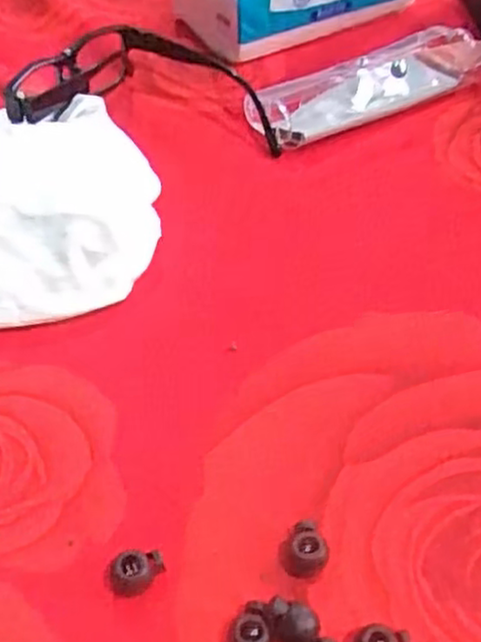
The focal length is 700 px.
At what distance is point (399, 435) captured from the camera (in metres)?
0.288

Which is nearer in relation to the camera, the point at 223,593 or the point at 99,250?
the point at 223,593

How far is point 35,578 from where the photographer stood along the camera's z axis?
256 millimetres

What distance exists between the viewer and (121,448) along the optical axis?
11.44 inches

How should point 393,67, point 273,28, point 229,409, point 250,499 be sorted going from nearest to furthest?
point 250,499, point 229,409, point 393,67, point 273,28

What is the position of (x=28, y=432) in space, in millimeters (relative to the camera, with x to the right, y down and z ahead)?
(-89, 48, 297)

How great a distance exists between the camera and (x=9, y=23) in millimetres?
526

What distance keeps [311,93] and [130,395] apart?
24.1 cm

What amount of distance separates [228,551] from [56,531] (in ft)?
0.219

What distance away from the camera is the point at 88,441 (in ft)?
0.965

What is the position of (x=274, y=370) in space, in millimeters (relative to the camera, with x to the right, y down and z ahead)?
(15, 22, 313)

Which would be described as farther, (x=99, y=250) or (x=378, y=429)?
(x=99, y=250)

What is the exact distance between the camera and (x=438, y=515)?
26.3 centimetres

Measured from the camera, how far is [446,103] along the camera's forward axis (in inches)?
17.32

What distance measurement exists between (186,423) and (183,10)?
1.086 feet

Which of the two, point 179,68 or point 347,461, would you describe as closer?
point 347,461

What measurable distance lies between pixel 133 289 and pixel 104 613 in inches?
6.10

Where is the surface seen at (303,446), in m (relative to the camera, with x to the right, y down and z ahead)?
(0.026, 0.053, 0.286)

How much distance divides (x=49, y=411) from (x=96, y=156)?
139 millimetres

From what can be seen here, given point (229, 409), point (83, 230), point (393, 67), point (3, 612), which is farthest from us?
point (393, 67)

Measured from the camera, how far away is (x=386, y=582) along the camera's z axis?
0.248 meters

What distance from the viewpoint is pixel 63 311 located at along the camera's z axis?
13.21 inches

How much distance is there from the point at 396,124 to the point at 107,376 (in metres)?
0.239
